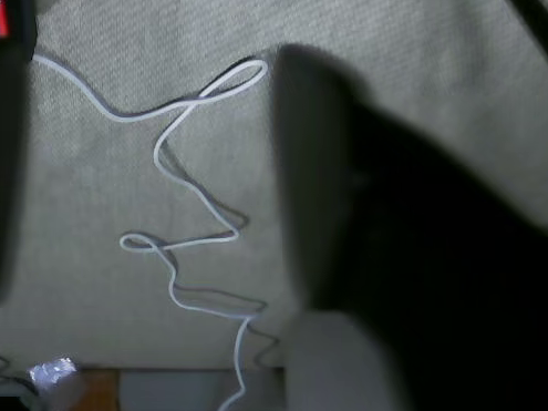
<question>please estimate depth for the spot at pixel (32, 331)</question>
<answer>~1.238 metres</answer>
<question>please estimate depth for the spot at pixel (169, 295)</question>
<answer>~1.185 metres</answer>
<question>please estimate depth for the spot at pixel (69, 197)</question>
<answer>~0.897 metres</answer>
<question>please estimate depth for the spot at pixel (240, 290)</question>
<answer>~1.206 metres</answer>
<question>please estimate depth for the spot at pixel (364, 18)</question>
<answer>~0.705 metres</answer>
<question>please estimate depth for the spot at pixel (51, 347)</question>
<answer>~1.306 metres</answer>
